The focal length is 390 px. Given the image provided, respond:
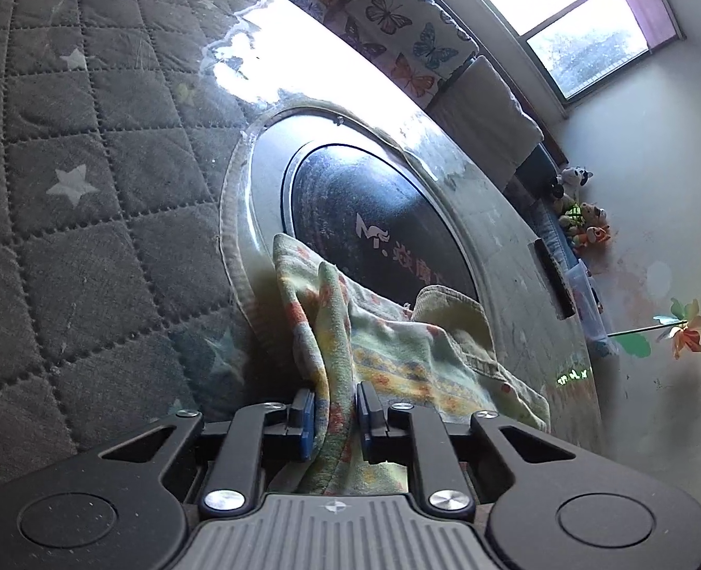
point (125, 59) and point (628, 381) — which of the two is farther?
point (628, 381)

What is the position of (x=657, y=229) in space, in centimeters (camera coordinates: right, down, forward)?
(165.6, -31.1, 158.1)

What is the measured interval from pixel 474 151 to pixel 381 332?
180.5cm

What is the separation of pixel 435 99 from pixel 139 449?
6.191 feet

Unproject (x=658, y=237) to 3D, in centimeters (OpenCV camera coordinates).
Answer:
(164.2, -26.6, 156.4)

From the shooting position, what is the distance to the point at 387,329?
21.7 centimetres

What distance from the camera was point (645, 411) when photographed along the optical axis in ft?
4.186

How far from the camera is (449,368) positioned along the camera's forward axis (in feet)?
0.794

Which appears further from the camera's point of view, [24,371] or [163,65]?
[163,65]

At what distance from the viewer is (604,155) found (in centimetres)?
204.0

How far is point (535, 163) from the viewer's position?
193.5cm

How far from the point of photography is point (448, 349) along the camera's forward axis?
0.243 meters

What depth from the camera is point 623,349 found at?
136.3 centimetres

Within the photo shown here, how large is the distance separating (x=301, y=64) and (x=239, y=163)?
0.193m

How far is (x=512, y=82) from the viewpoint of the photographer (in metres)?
2.119

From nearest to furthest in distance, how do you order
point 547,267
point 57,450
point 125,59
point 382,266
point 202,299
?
point 57,450 → point 202,299 → point 125,59 → point 382,266 → point 547,267

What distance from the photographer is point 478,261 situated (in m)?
0.417

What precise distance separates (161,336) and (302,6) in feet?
4.969

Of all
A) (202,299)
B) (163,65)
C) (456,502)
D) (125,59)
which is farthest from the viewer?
(163,65)

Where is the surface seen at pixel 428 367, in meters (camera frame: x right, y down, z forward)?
(0.045, 0.048, 0.218)

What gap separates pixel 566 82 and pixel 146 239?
3.185 m

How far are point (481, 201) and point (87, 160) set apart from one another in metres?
0.504

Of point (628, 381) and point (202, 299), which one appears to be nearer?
point (202, 299)
